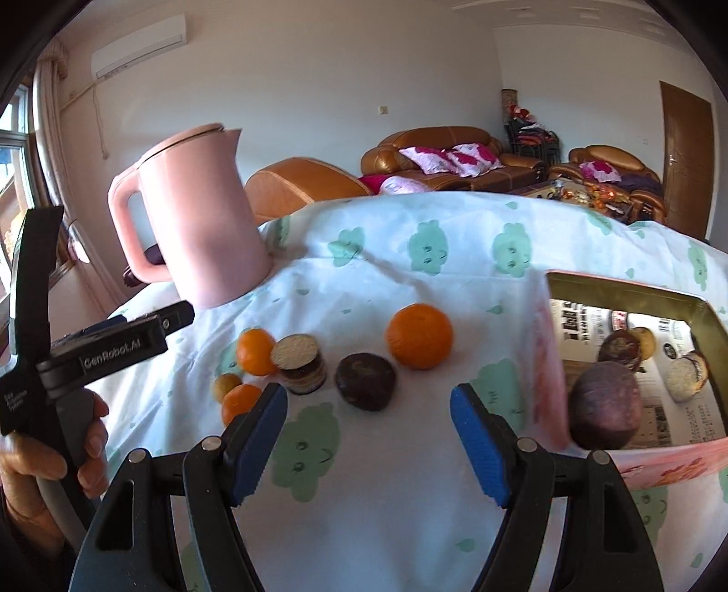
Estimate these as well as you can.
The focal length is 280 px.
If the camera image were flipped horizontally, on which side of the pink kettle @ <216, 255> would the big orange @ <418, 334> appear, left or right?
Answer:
left
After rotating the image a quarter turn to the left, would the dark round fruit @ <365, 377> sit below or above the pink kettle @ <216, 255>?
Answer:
above
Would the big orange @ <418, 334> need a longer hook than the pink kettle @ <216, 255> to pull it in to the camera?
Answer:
no
